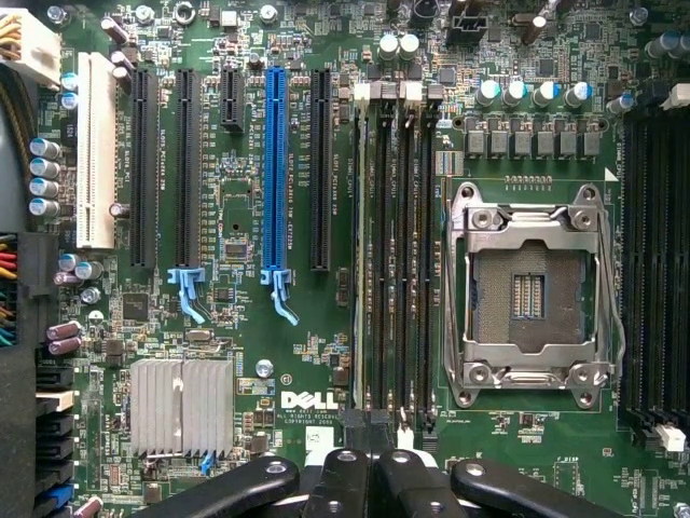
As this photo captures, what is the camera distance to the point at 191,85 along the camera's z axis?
0.19 meters

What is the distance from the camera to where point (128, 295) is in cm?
20.2

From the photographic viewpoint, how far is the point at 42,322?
0.19m

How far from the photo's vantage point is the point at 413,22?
19.5 cm

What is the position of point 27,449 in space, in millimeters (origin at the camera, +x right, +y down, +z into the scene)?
(-132, 77, 175)

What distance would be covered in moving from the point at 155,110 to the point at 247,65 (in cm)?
4.9

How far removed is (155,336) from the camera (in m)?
0.20

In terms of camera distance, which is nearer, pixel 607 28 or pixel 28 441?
pixel 28 441

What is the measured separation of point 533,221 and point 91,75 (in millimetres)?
211

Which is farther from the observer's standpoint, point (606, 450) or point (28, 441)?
point (606, 450)

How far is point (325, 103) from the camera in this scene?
0.629 ft

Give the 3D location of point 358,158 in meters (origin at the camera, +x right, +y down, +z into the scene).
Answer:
(0.007, -0.049, 0.198)

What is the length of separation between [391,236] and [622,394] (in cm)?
13.2

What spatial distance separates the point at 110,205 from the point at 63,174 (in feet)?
0.10

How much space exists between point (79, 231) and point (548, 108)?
0.730ft

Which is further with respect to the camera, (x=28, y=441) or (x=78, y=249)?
(x=78, y=249)

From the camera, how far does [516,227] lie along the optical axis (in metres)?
0.19

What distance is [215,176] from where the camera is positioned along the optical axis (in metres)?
0.20

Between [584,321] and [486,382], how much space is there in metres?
0.06

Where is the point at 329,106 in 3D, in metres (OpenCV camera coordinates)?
(-0.007, -0.072, 0.193)

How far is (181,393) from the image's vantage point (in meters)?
0.19
